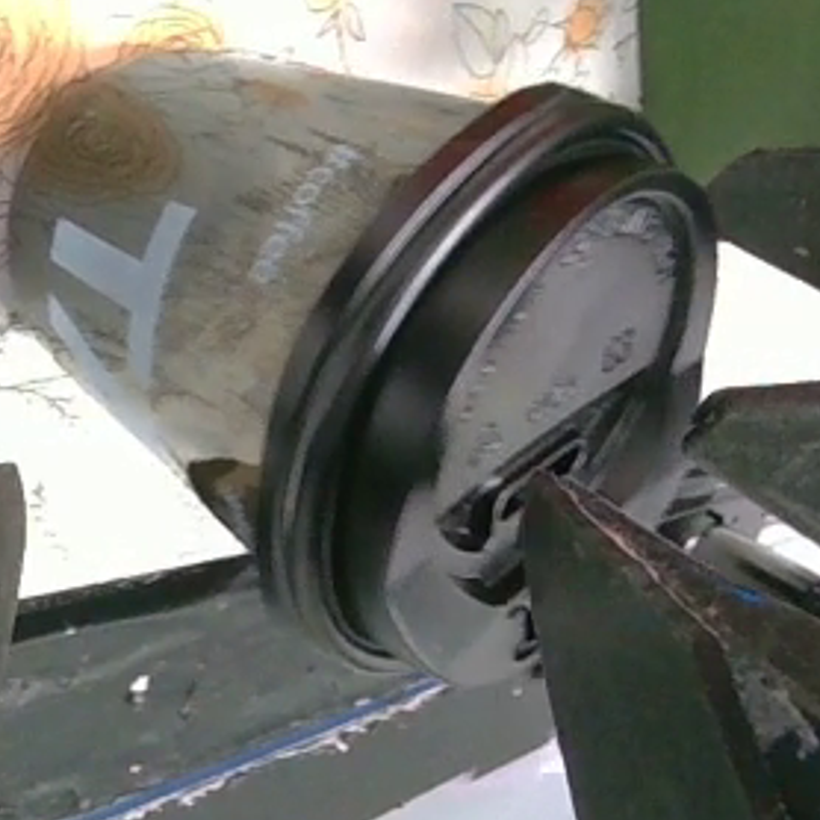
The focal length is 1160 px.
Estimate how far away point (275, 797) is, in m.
0.363
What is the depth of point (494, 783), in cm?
49.8
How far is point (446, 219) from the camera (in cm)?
13.3
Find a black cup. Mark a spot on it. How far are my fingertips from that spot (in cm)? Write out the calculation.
Where the fingertips would meet: at (273, 499), depth ≈ 14.9 cm
Black cup: at (370, 305), depth ≈ 13.3 cm
Ahead = object depth − fingertip depth = 13.3 − 14.9 = -1.6 cm
Right of the fingertips ≈ 1.1 cm
Down from the fingertips ≈ -2.4 cm
Total distance = √(ahead² + right² + down²) = √((-1.6)² + 1.1² + (-2.4)²) = 3.1 cm
